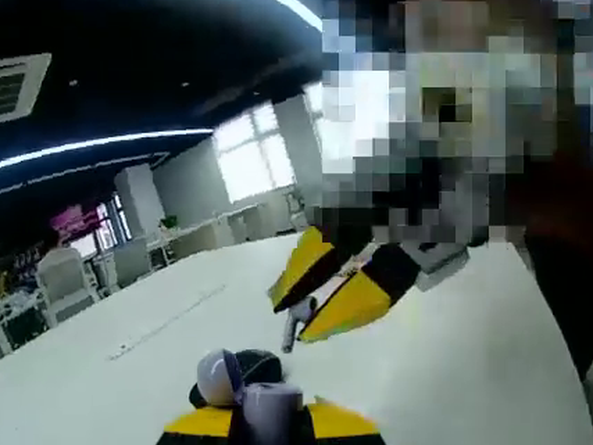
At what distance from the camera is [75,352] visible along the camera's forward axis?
42.7cm

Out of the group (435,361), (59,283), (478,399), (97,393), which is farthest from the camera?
(59,283)

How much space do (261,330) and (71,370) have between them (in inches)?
14.24

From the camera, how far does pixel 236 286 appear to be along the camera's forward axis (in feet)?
1.960

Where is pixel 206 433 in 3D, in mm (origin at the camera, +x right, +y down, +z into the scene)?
(-28, 67, 73)

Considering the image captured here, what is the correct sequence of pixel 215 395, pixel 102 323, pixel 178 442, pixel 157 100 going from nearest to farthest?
pixel 178 442 → pixel 215 395 → pixel 102 323 → pixel 157 100

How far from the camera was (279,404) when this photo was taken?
0.089 metres

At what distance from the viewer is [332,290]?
44.7 centimetres

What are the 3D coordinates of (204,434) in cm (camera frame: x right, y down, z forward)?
(-2.8, 6.7, 7.2)

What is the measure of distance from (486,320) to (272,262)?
0.533m

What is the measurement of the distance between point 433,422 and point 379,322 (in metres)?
0.161

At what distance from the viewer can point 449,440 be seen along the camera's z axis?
0.130 meters

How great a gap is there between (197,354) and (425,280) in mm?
314

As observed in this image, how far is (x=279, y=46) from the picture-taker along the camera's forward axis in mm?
3225

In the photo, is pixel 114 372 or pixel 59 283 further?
pixel 59 283

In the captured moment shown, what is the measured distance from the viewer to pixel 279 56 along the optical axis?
3.490 metres

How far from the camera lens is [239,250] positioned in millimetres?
1017

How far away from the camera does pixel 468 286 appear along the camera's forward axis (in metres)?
0.324

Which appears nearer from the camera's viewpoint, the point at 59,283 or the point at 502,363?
the point at 502,363

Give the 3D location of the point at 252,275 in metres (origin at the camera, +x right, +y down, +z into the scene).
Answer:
(-0.101, 0.119, 0.651)

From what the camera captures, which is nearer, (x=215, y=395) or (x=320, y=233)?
(x=215, y=395)

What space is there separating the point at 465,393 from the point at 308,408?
0.152m

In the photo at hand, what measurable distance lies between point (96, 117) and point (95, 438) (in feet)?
12.804
